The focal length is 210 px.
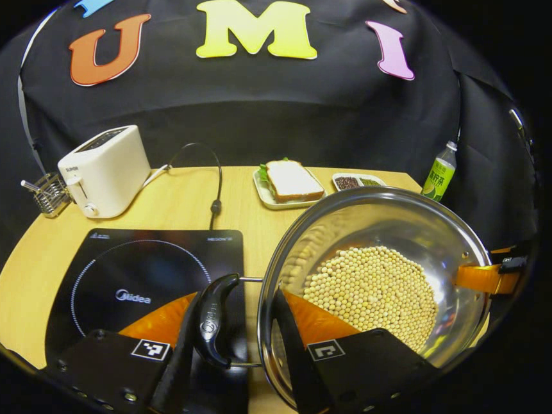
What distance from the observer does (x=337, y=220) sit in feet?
0.674

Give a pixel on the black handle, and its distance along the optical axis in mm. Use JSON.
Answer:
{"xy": [215, 320], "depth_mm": 105}

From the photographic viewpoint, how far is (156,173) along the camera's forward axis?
455 millimetres

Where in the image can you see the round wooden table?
(29, 255)

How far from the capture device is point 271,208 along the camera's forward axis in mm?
397

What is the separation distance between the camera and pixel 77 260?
0.180 meters

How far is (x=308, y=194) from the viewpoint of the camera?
0.397 metres

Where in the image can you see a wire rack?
(49,195)

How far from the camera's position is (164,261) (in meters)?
0.221

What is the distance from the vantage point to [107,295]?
15.7cm

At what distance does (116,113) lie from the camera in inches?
15.75

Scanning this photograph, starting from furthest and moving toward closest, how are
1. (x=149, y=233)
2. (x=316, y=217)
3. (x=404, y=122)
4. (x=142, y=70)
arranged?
(x=404, y=122) > (x=142, y=70) > (x=149, y=233) > (x=316, y=217)

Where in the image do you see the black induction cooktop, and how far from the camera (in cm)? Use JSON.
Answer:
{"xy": [144, 282], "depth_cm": 18.8}

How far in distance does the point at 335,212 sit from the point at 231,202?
259 millimetres

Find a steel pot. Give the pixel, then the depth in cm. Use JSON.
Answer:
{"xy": [413, 229], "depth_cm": 22.0}

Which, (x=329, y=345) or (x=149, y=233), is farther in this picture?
(x=149, y=233)

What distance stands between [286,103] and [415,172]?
608mm

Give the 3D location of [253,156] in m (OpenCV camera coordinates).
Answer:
(-0.064, -0.171, 0.595)

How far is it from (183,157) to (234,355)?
573 millimetres

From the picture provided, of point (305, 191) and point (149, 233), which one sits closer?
point (149, 233)

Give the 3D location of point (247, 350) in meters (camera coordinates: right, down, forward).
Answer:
(-0.021, 0.163, 0.157)

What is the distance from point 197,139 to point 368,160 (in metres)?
0.571

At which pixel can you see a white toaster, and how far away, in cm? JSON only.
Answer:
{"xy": [106, 170], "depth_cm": 26.8}
